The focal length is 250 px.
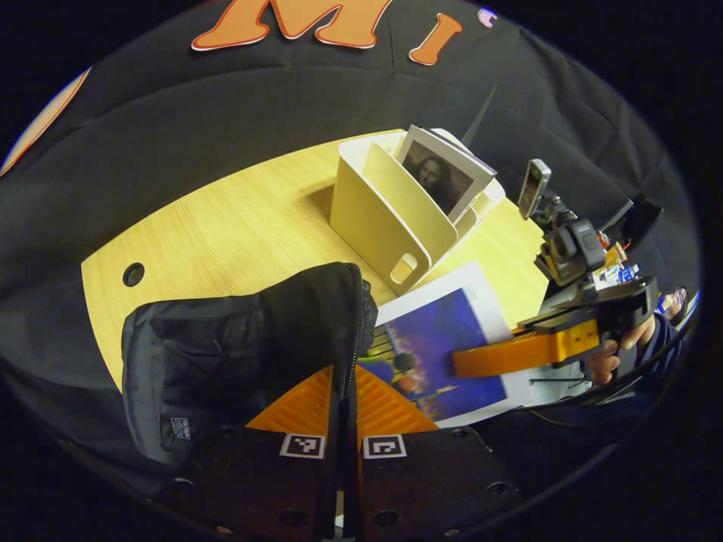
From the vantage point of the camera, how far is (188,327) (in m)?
0.260

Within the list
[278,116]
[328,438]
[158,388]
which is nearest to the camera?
[328,438]

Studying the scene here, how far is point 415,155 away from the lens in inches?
15.02

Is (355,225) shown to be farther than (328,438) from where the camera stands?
Yes

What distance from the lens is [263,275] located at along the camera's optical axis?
39.6 cm

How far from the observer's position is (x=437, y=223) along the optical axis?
38.7 centimetres

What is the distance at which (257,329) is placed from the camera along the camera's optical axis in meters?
0.299

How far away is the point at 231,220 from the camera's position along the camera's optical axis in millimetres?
437

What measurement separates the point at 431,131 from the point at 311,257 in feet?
1.141

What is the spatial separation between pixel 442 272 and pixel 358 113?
556mm

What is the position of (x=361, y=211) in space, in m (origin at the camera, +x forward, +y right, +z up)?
(0.381, 0.002, 0.109)

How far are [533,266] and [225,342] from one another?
2.646 ft

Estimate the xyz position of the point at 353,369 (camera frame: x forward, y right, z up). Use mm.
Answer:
(126, -3, -63)

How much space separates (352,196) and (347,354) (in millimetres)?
309

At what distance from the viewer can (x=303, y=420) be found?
0.258 feet

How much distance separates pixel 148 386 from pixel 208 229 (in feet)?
1.175

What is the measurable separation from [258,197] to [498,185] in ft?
1.888

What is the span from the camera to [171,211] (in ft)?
1.336

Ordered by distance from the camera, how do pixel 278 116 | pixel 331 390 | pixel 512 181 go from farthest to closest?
pixel 512 181
pixel 278 116
pixel 331 390

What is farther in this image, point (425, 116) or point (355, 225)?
point (425, 116)

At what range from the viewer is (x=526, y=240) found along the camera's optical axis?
670 millimetres

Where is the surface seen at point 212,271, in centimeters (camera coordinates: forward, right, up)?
(37.3, -26.7, 0.0)

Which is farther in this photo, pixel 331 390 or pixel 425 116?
pixel 425 116
